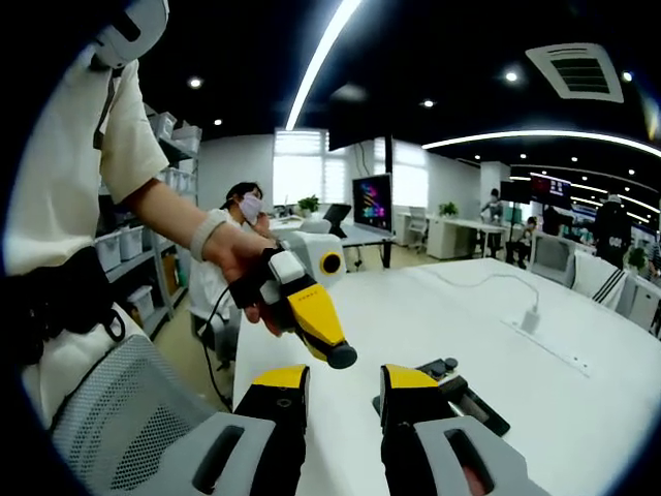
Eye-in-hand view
- further back: the surface at [410, 209] or the vise @ [460, 391]: The surface at [410, 209]
- the surface at [285, 190] minus the dark rubber stopper @ [343, 358] depth: 3.86 m
- camera range to the surface at [260, 159]: 3.64 m
- distance from camera to the surface at [269, 156]: 3.67 m
- far object the surface at [205, 158] vs the surface at [425, 150]: The surface at [425, 150]
- the surface at [273, 327] distance from viewpoint: 0.22 m
- line length the dark rubber stopper @ [343, 358] to the vise @ [460, 391]: 0.20 m
